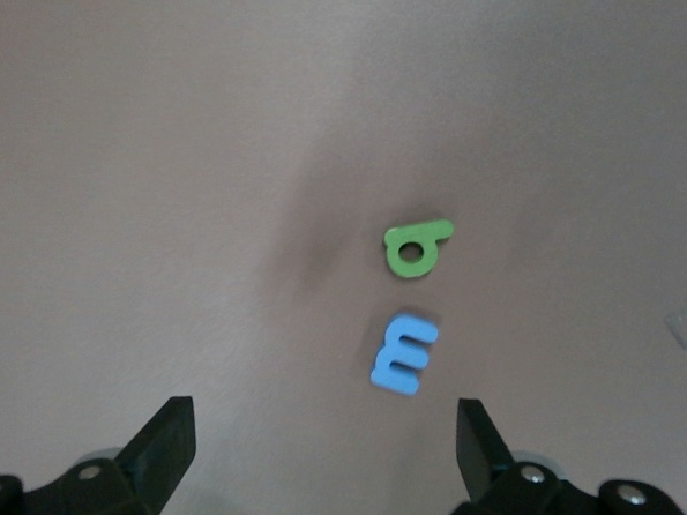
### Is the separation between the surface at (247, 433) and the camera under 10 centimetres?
No

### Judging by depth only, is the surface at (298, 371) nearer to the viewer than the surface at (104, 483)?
No

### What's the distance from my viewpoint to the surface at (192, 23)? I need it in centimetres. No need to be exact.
21 centimetres

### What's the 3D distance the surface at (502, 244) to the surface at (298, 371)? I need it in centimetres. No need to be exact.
12 centimetres

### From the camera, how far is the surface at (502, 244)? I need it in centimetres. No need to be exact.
21 centimetres

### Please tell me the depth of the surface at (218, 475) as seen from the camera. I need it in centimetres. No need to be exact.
24 centimetres

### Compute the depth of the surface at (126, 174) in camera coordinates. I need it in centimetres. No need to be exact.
22 centimetres

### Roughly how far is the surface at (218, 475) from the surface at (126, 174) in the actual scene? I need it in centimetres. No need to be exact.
16 centimetres

